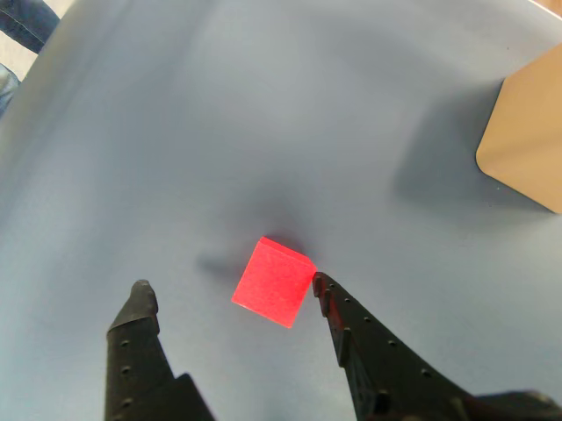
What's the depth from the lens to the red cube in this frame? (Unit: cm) 12.4 centimeters.
